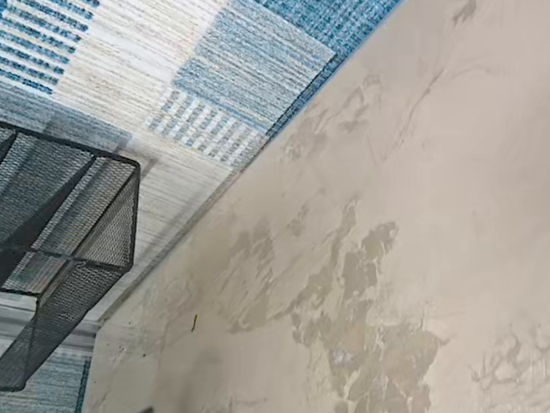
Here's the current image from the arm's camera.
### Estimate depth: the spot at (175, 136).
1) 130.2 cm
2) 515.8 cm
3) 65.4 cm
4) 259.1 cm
3

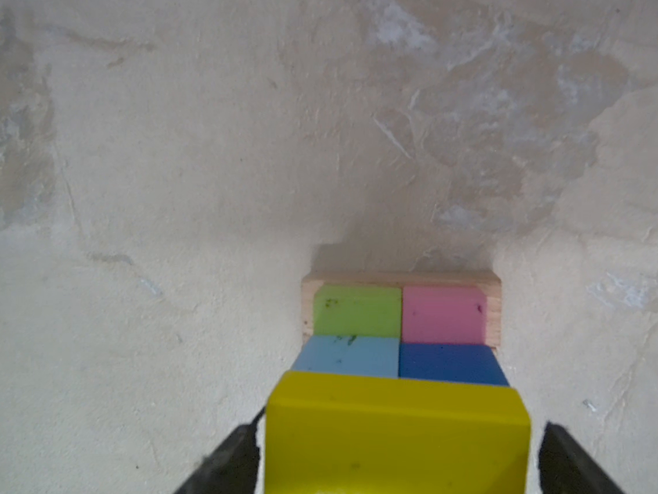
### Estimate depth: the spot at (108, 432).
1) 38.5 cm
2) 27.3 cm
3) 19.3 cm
3

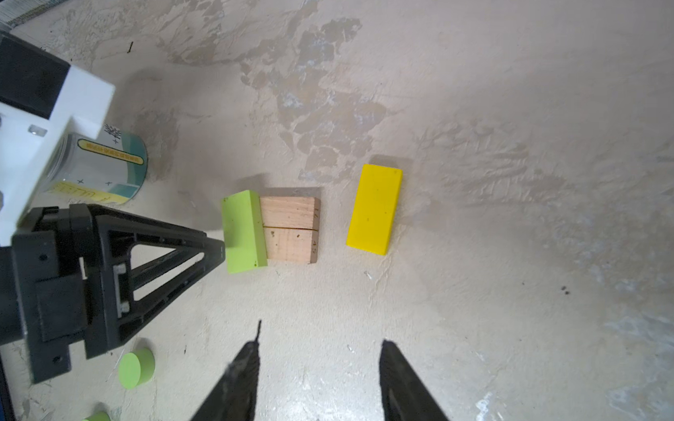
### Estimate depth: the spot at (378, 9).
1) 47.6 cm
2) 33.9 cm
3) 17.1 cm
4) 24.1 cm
4

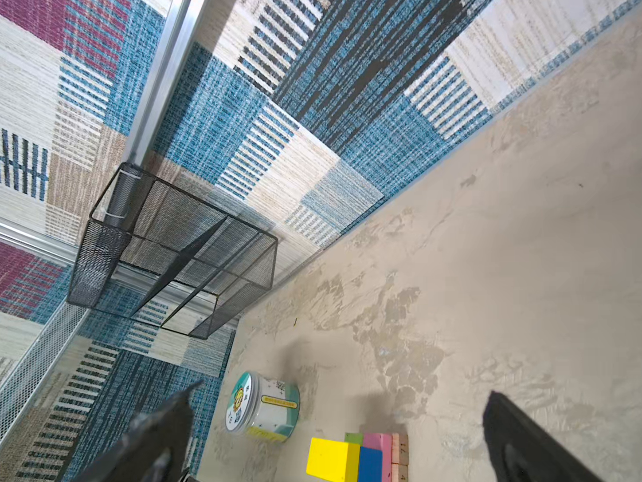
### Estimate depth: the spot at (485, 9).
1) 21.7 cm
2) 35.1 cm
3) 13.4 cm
2

